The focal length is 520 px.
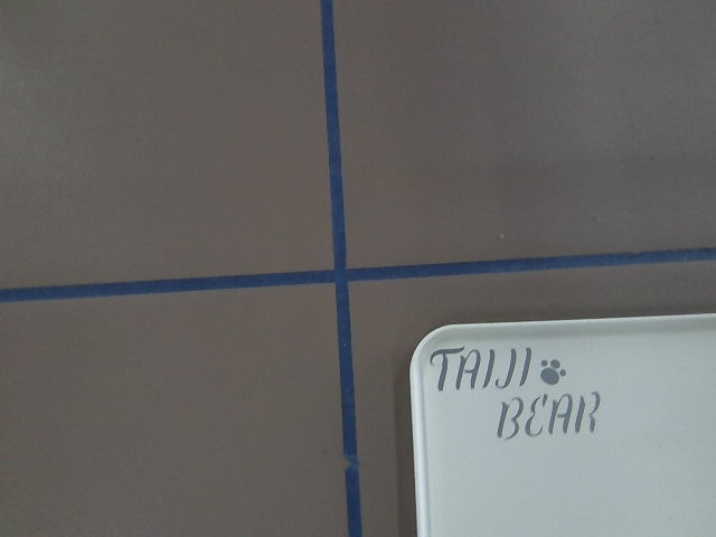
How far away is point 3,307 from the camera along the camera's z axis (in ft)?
1.250

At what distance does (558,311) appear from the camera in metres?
0.405

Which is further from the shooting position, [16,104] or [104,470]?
[16,104]

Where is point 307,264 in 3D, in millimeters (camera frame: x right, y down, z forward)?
(-39, -5, 398)

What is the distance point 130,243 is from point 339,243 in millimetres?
158

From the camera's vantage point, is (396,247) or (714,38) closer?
(396,247)

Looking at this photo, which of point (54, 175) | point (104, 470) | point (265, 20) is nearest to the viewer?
point (104, 470)

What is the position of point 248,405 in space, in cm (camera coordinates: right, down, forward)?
(-8.0, 9.8, 38.2)

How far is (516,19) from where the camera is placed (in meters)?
0.434

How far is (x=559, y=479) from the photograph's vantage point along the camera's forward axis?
0.386 m

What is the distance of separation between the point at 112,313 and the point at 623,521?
409 mm

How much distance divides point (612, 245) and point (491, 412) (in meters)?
0.164

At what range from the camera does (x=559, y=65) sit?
431 mm

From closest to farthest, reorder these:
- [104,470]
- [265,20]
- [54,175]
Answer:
[104,470] < [54,175] < [265,20]

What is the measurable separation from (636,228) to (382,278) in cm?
20.9

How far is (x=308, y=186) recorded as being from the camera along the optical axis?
0.406 meters

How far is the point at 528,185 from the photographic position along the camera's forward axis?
41.7 centimetres

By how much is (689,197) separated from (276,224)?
1.098 feet

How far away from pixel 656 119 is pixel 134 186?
42.4cm

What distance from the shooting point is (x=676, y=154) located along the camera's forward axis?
42.7 centimetres

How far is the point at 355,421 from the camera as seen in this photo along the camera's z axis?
385 mm

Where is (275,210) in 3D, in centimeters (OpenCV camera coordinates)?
(-6.4, -4.7, 40.2)

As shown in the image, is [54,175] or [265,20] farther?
[265,20]
